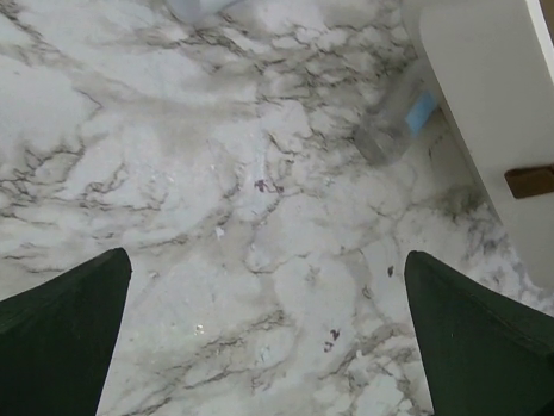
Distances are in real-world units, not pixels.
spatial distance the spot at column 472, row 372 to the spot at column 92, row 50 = 261mm
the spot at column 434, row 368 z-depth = 121mm
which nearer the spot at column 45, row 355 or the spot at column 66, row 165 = the spot at column 45, row 355
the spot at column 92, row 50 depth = 271mm
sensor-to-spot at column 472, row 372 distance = 97mm
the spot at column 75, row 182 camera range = 266mm
